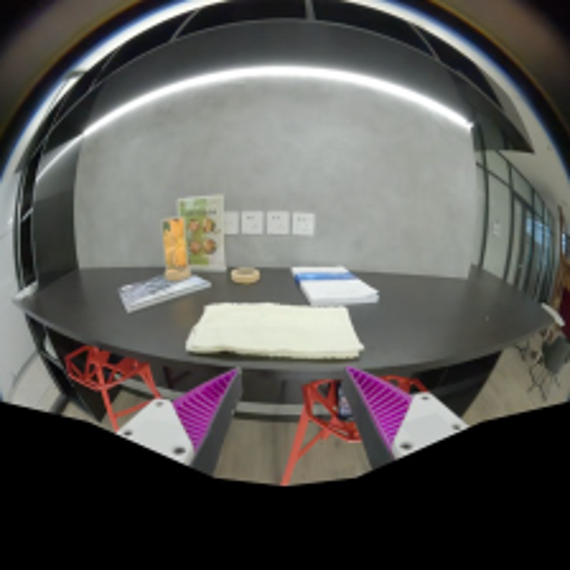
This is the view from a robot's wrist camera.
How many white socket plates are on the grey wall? Four
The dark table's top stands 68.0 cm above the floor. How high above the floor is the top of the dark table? 68.0 cm
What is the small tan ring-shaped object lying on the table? It looks like a roll of tape
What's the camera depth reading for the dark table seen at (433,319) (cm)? 52.9 centimeters
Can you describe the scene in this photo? A dark table stands against a plain grey wall, with a folded pale cloth, some printed material and a few small items on it. Red open-frame seats sit underneath, and a bright strip of light runs along the top of the wall. Two gripper fingers with purple ridged parts reach in from the bottom.
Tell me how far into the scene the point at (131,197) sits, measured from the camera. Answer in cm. 82.3 centimeters
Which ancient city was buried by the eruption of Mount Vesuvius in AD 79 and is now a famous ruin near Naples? The city was Pompeii.
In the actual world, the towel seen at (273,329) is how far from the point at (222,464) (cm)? 112.4 centimeters
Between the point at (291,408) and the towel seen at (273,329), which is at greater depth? the point at (291,408)
